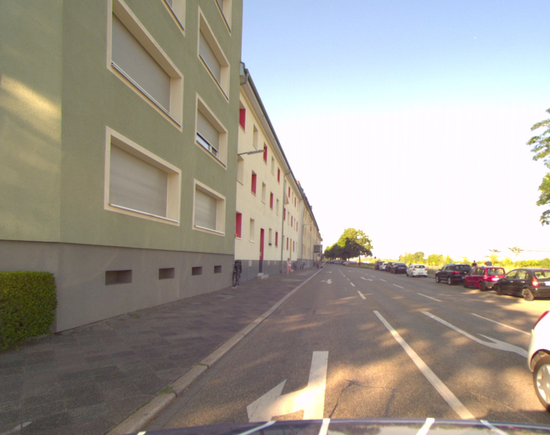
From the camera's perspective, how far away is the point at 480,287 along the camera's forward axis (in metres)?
16.4

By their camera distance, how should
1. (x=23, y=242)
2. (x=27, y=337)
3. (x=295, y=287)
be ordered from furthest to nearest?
(x=295, y=287)
(x=23, y=242)
(x=27, y=337)

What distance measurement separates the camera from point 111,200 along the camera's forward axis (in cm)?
795

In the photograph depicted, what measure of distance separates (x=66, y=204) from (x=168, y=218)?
3.84 metres

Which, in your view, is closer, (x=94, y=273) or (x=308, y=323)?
(x=94, y=273)

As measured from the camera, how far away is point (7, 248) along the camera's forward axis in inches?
225

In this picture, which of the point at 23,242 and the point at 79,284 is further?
the point at 79,284

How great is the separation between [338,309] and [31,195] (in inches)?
308

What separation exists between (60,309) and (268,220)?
1872cm

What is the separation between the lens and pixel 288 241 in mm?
35513

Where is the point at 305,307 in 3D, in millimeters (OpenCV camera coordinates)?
(1093, 3113, 10323)

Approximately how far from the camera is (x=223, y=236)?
45.3 feet

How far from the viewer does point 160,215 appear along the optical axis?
9.98 meters

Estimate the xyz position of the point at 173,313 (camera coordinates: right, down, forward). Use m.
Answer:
(-2.72, 2.68, 8.75)

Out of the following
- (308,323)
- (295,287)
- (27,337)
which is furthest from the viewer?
(295,287)

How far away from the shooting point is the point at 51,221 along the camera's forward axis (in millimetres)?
5998

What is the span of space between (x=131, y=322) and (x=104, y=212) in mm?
2507

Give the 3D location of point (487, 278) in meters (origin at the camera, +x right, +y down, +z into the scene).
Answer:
(12.61, 3.46, 16.08)

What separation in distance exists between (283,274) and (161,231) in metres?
21.0

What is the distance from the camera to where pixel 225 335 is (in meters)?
6.62

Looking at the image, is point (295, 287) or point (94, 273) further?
point (295, 287)

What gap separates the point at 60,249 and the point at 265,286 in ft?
39.5

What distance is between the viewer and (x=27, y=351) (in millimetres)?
5328
